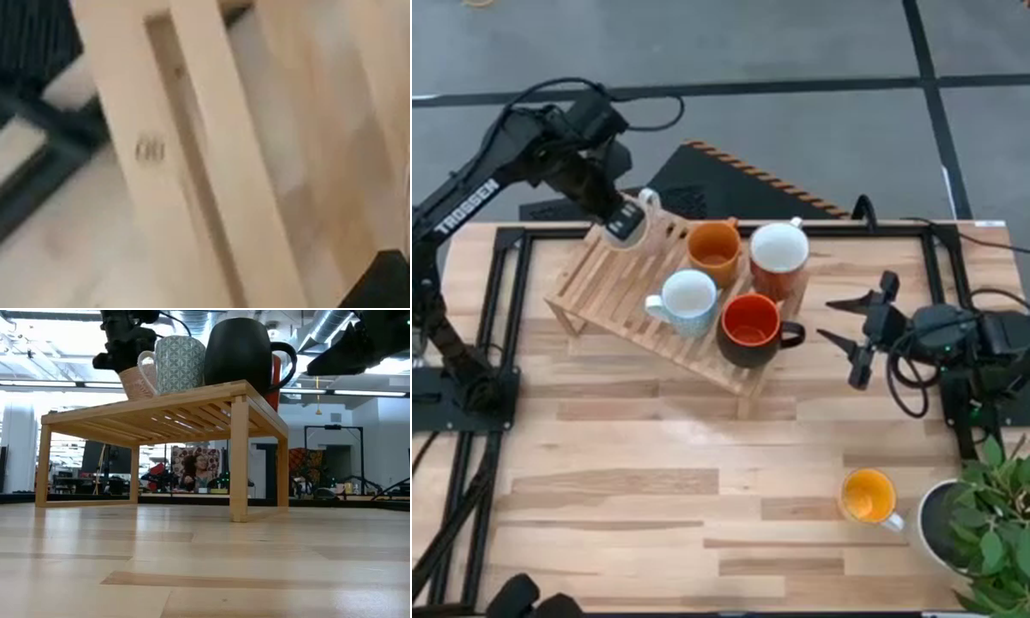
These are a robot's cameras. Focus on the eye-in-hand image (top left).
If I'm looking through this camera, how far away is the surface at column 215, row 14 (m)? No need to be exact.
It's 0.22 m away.
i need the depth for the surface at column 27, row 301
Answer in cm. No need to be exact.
Maybe 39 cm.
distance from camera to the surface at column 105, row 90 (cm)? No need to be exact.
I'd estimate 22 cm.
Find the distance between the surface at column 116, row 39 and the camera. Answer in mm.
Maybe 222 mm.
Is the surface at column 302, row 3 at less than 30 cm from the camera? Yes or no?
yes
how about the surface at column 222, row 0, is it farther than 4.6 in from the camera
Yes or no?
yes
